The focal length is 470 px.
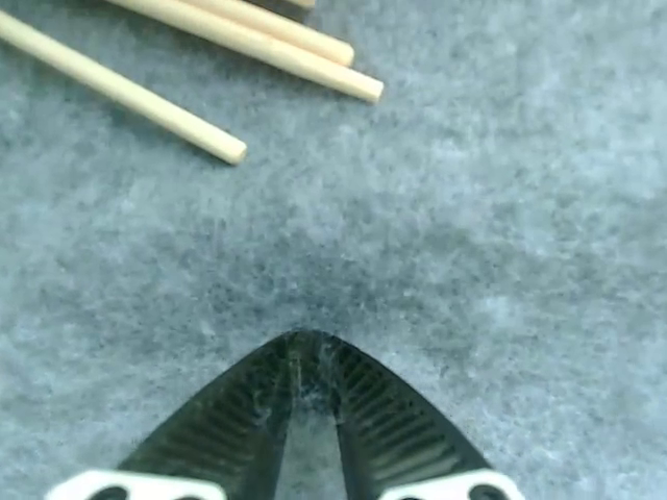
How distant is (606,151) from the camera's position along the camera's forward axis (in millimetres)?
105

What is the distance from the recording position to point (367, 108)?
107mm

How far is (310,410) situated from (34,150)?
9.1cm

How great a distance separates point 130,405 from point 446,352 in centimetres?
7.6

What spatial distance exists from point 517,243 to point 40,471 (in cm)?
13.2

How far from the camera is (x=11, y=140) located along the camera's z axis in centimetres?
11.3

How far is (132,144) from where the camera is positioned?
0.112 m

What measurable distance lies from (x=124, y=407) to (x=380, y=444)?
64 mm

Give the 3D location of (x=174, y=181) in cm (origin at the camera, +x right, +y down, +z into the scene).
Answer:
(-4.1, -1.6, 11.2)

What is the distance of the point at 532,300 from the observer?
0.360ft

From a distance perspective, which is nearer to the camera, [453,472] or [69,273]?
[453,472]

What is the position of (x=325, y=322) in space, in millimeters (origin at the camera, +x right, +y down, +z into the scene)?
(-5, 17, 109)

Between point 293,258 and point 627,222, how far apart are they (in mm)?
76

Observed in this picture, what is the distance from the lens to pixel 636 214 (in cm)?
10.6

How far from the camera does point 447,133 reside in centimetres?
10.7

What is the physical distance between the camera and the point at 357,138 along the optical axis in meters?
0.108

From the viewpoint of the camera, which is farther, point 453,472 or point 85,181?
point 85,181

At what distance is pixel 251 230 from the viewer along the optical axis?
111 millimetres

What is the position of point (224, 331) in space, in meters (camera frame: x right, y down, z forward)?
(-0.028, 0.019, 0.110)
